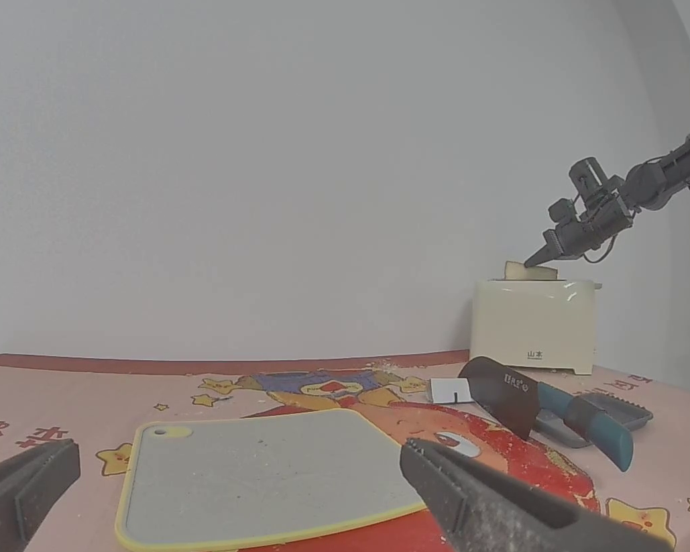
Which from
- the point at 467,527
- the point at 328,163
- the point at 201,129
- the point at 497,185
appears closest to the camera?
the point at 467,527

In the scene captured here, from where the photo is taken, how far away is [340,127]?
714 millimetres

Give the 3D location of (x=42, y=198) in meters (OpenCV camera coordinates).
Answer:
(-0.588, -0.163, 0.509)

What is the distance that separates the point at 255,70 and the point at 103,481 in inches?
29.61

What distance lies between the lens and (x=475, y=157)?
82.2 centimetres

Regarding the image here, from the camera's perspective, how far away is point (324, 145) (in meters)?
0.70

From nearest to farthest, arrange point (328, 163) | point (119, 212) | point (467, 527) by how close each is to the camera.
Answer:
point (467, 527), point (119, 212), point (328, 163)

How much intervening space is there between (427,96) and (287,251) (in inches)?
19.44

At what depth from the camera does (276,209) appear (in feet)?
2.19

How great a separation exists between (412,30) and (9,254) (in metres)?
1.06

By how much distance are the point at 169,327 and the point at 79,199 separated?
32.1cm

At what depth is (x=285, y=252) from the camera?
26.54 inches

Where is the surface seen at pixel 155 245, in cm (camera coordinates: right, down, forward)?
(-35.5, -6.0, 59.2)

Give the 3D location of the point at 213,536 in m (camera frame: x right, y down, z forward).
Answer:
(-0.072, 0.169, 0.181)

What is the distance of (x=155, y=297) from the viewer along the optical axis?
0.59 m

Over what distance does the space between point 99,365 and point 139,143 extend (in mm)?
446

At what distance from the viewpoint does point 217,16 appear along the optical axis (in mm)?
617

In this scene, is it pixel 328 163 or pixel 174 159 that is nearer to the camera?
pixel 174 159

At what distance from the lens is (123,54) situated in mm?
555

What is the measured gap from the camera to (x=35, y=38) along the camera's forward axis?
473 mm

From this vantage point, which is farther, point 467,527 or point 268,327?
point 268,327

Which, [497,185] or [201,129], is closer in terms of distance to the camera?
[201,129]

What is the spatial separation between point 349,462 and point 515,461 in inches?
6.35
